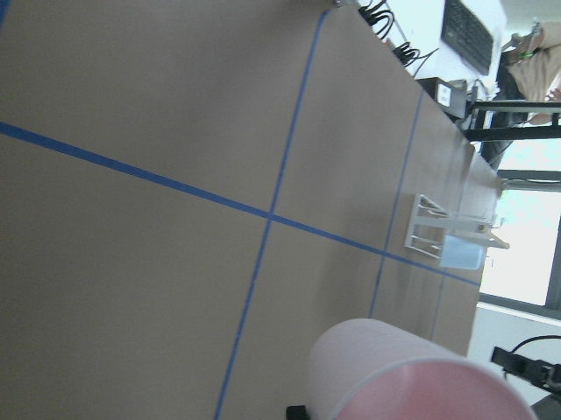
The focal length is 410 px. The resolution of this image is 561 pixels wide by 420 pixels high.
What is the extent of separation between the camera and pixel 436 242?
1095mm

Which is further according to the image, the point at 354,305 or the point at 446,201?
the point at 446,201

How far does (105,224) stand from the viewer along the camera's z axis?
0.442 m

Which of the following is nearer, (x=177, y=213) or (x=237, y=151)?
(x=177, y=213)

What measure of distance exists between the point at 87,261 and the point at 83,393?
0.481 feet

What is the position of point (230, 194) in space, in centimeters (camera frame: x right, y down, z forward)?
(-7.0, -2.5, 56.8)

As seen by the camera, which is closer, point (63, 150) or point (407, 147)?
point (63, 150)

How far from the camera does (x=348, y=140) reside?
0.765 meters

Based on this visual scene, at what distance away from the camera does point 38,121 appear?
38.3cm

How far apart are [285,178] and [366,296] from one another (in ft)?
1.237

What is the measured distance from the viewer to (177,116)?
19.41 inches

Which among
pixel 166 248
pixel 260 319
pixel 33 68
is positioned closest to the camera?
pixel 33 68

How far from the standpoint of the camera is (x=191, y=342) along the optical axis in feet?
1.786

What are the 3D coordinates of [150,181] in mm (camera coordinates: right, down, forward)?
(-152, -36, 476)

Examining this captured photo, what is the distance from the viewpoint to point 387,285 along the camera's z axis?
3.104 feet

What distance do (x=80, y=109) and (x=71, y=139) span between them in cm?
3.2

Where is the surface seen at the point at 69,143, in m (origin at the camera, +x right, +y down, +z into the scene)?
(-0.211, -0.068, 0.406)

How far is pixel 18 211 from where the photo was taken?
14.94 inches

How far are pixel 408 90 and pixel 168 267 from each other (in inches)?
26.99

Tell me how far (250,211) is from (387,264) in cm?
46.3

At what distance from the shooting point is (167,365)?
520mm

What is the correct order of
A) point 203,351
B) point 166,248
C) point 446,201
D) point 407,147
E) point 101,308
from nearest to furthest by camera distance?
point 101,308 → point 166,248 → point 203,351 → point 407,147 → point 446,201

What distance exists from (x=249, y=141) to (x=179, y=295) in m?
0.233
